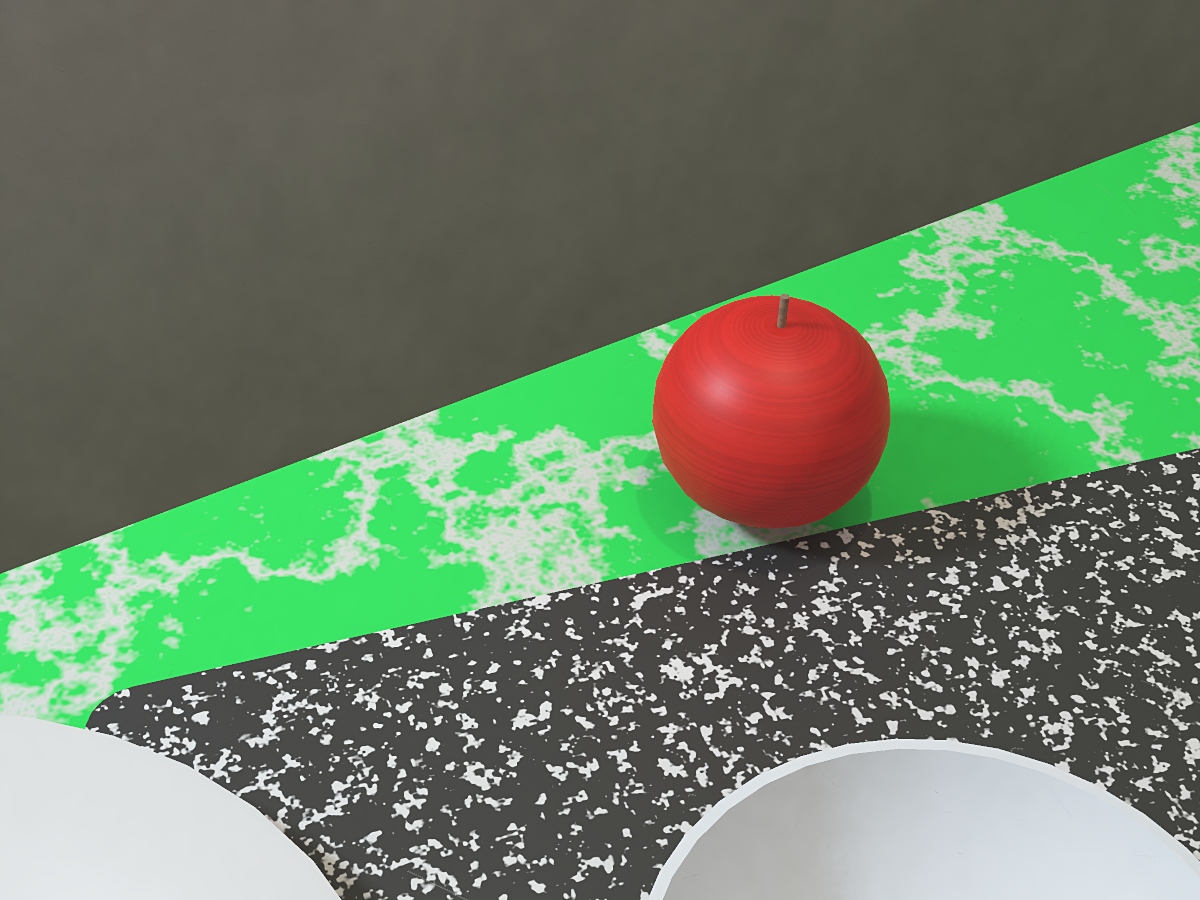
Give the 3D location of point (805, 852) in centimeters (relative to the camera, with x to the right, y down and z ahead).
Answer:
(4.8, 9.4, 42.4)

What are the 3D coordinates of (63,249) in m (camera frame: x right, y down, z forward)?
(-0.259, -0.097, 0.876)

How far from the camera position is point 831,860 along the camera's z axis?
0.427 metres

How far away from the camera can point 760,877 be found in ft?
1.372

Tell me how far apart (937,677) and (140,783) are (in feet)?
0.693

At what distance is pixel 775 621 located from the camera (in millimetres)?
508

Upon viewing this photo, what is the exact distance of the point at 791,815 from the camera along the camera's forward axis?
422mm

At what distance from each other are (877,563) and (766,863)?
0.430 feet

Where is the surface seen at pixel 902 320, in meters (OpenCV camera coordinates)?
(0.103, -0.044, 0.617)

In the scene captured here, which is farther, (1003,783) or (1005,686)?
(1005,686)

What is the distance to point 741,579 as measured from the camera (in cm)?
52.0

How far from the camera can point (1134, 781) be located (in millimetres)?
470

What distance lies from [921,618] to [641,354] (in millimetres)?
140

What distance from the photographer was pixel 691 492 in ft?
1.698

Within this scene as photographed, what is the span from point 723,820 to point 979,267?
29.4 centimetres

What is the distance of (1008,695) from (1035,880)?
7.5 centimetres

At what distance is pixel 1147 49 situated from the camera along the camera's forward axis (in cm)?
126.8

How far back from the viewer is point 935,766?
42.7 centimetres

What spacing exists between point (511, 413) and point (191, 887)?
0.201 m

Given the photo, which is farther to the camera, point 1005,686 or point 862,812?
point 1005,686

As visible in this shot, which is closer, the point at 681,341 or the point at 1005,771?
the point at 1005,771
